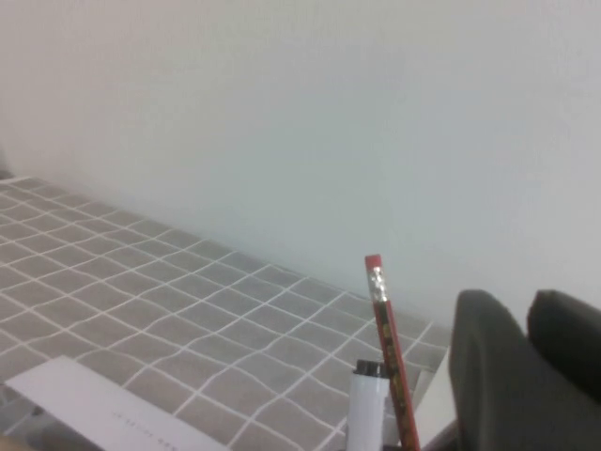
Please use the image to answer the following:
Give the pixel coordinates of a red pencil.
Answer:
(390, 357)

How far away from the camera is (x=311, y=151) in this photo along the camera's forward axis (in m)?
0.583

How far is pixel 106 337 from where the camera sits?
47.2 centimetres

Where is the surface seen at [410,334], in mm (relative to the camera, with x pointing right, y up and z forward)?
(110, -97, 531)

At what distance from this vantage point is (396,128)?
525 millimetres

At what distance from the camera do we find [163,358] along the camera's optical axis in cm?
45.1

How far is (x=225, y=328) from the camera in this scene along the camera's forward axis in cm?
50.6

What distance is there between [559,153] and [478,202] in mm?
77

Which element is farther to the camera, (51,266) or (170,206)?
(170,206)

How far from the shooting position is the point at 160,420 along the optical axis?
14.07 inches

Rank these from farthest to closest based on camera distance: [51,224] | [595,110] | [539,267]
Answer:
1. [51,224]
2. [539,267]
3. [595,110]

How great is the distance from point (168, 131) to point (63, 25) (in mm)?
207

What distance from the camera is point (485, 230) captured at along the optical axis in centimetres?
50.9

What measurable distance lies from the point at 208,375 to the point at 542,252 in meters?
0.296

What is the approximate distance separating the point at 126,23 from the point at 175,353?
41.4 centimetres

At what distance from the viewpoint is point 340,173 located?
0.572 metres

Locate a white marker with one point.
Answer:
[366, 409]

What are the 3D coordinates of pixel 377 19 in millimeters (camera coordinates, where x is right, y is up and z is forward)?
(75, 188, 505)

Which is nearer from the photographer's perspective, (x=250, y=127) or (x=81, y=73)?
(x=250, y=127)
